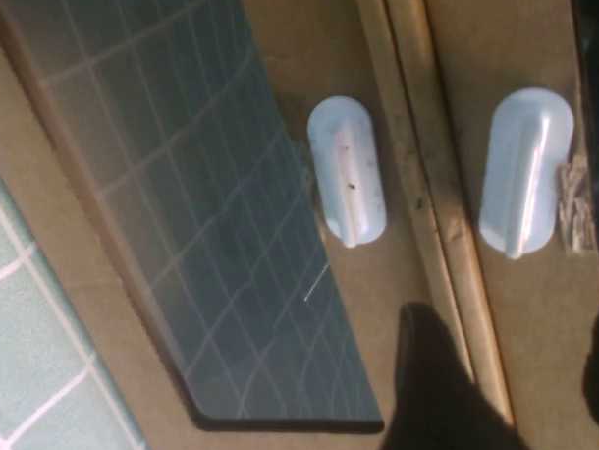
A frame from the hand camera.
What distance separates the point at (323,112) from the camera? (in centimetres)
About 13.3 cm.
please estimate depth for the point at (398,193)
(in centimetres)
About 14.2 cm.
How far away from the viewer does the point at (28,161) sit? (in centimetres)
About 17.9 cm.
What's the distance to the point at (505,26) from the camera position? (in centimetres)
About 11.8 cm.
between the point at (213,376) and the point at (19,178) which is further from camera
The point at (213,376).
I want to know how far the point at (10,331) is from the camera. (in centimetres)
About 19.5 cm.
